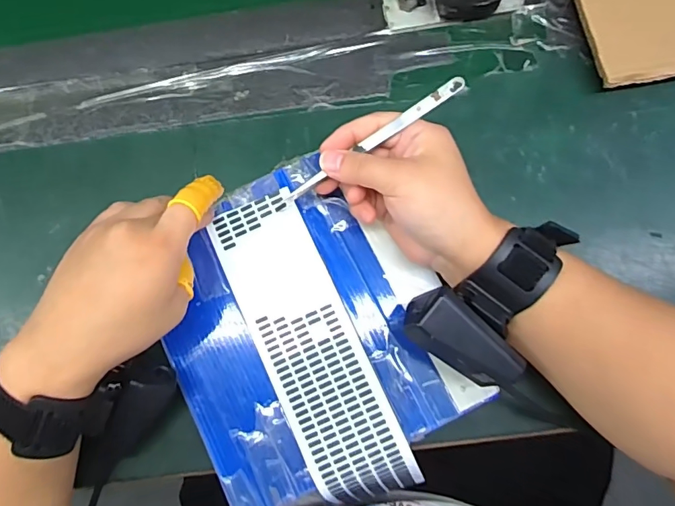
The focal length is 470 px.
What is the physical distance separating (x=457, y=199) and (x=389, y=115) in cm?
7.1

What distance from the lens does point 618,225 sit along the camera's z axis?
0.351 m

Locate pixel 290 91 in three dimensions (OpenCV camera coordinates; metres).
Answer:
(-0.037, -0.124, 0.361)

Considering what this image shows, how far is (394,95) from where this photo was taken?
362 mm

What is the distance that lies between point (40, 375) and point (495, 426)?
0.280m

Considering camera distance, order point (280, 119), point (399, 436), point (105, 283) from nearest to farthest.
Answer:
point (105, 283) < point (399, 436) < point (280, 119)

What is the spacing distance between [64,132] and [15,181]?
54mm

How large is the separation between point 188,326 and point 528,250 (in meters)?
0.222

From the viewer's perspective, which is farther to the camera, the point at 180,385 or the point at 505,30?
the point at 505,30

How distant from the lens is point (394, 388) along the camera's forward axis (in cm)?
32.0

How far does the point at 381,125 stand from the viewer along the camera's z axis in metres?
0.305

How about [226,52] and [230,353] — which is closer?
[230,353]

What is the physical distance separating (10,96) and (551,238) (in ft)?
1.351

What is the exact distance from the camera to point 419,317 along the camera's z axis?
275mm

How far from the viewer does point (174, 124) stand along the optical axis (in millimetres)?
355

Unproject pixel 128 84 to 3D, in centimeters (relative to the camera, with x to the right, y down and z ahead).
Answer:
(-16.6, -13.3, 36.2)

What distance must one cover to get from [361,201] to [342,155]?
0.106 feet

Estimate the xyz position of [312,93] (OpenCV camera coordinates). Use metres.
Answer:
(-0.020, -0.121, 0.361)

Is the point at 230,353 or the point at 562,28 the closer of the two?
the point at 230,353

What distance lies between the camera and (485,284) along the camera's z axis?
0.284 m

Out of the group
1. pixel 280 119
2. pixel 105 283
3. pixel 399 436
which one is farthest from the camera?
pixel 280 119

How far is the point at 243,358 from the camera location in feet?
1.051

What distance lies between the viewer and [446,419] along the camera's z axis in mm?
317
